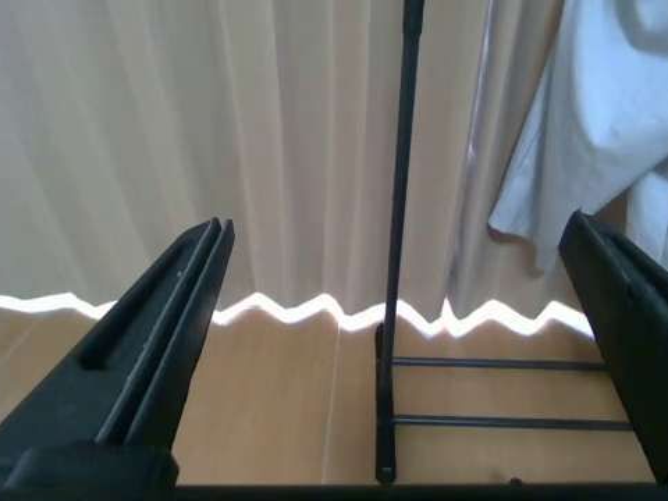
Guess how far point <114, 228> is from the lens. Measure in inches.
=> 44.8
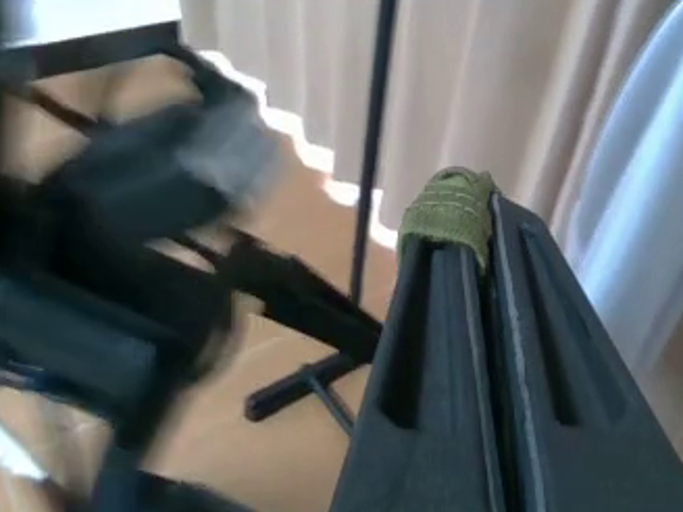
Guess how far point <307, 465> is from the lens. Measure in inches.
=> 41.1
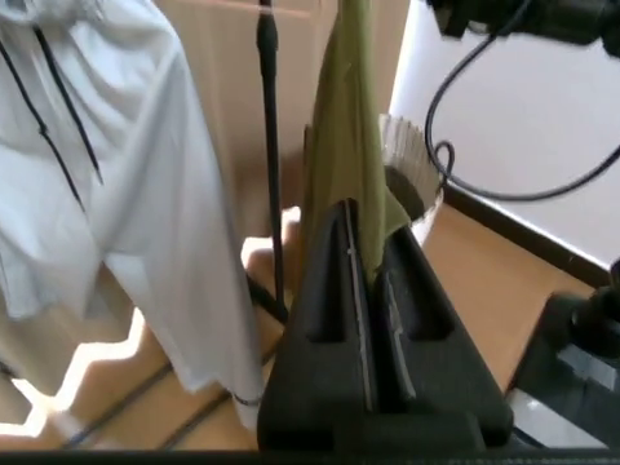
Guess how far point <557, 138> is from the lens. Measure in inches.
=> 48.9
